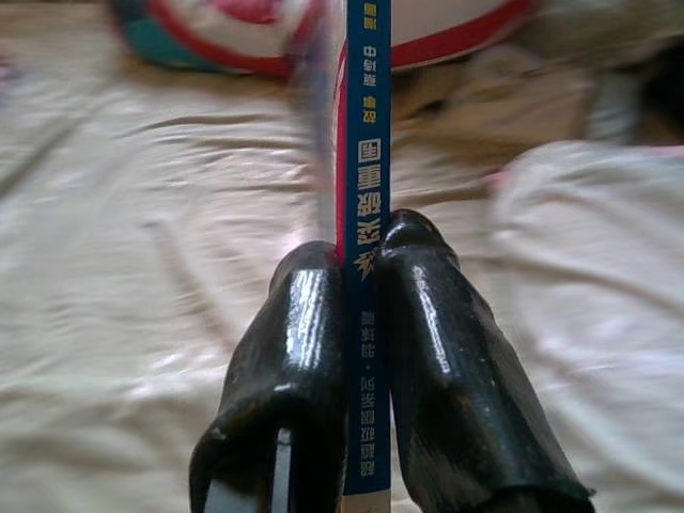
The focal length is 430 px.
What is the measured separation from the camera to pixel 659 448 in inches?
11.29

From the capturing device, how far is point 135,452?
1.258 ft

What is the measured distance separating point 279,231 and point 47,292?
296mm

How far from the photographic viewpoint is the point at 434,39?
0.681 meters

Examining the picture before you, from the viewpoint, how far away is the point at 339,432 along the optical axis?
0.062m

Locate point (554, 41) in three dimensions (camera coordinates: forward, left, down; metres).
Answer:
(0.749, -0.382, -0.377)

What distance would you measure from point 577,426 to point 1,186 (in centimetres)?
85.6

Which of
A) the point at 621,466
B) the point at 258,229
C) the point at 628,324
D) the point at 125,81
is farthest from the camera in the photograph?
the point at 125,81

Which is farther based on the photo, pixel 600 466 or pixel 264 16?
pixel 264 16

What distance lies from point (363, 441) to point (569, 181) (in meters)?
0.479

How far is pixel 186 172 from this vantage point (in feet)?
2.284

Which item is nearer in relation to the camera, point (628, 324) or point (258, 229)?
point (628, 324)

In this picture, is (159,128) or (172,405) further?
(159,128)

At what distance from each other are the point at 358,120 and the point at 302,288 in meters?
0.034

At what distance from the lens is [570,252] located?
1.392 feet

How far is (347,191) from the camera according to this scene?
82mm

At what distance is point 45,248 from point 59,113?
405mm

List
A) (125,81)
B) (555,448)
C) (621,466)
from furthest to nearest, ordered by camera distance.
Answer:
(125,81) > (621,466) > (555,448)

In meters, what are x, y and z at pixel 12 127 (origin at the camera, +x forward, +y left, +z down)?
(0.815, 0.625, -0.241)

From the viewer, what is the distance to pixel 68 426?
400 millimetres

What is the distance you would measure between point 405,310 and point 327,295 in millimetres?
13

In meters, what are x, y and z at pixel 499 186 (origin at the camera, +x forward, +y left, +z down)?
(0.590, -0.223, -0.093)

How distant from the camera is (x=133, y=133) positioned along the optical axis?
0.792 meters
